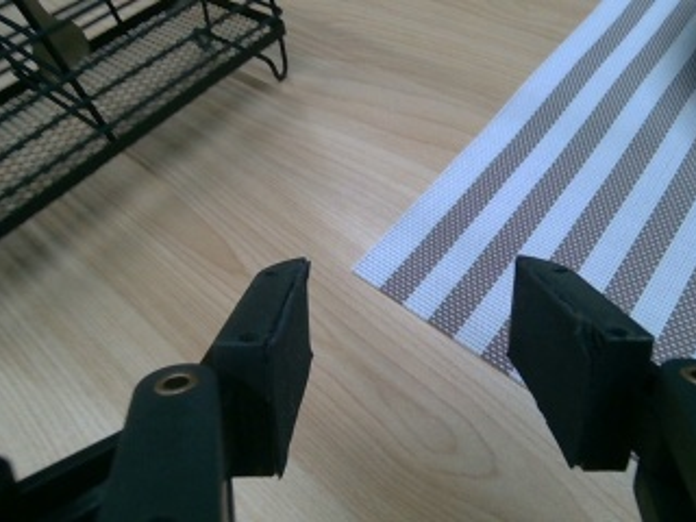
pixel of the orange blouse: not in frame
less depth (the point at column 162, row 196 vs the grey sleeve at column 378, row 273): not visible
